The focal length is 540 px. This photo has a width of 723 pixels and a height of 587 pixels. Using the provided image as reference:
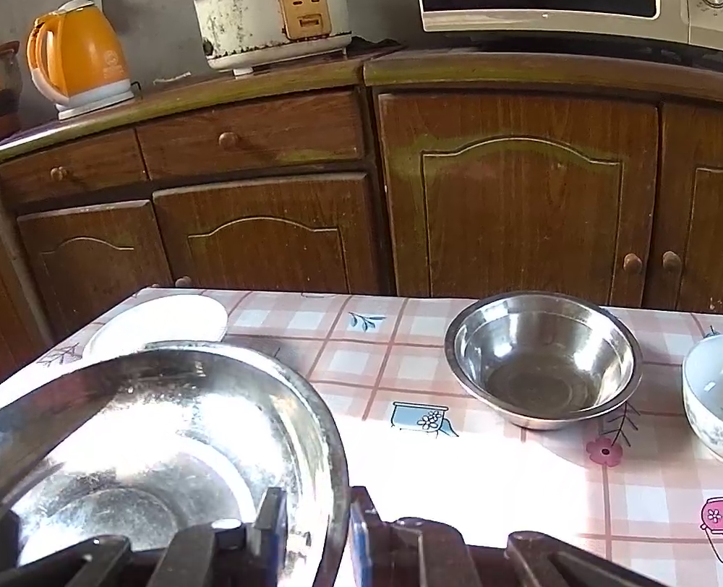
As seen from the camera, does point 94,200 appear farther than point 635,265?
Yes

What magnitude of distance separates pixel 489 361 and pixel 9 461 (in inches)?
15.45

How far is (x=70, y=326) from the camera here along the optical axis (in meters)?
1.057

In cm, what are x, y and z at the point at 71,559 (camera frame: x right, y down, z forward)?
(-4.5, 4.1, 6.8)

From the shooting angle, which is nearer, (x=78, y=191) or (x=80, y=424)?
(x=80, y=424)

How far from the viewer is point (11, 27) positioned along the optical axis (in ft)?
4.080

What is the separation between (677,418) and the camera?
407mm

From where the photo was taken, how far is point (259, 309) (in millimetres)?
630

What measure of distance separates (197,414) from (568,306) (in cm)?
39.3

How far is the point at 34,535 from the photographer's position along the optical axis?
164mm

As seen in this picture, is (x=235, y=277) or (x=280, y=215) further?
(x=235, y=277)

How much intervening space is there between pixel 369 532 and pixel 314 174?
0.721m

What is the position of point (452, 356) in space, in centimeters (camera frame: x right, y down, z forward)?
(7.5, 5.1, 43.7)

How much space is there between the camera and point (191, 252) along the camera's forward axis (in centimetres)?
89.2

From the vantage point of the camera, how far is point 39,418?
0.648ft

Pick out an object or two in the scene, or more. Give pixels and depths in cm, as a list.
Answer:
- small steel bowl [542,357]: 47.4 cm
- white ceramic bowl [163,324]: 56.2 cm
- cloth [669,512]: 32.7 cm

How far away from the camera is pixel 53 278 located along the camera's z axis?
39.68 inches

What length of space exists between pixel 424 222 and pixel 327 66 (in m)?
0.256
